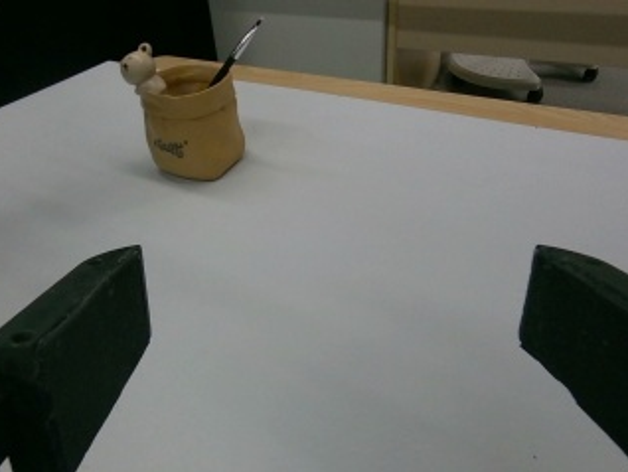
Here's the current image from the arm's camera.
Q: how wide the small tan pot is, in m? Roughly is fine.
A: about 0.07 metres
Q: Compute the depth of the small tan pot in camera coordinates. Use m. Roughly is fine.
A: about 0.33 metres
